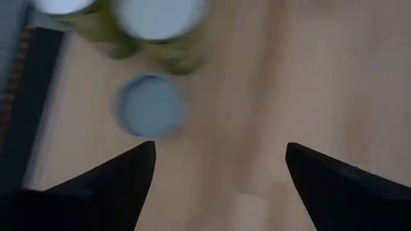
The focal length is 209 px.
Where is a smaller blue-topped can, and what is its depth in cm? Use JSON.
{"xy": [151, 105], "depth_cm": 19.4}
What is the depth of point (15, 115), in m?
0.285
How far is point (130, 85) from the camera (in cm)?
19.7
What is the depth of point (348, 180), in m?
0.068
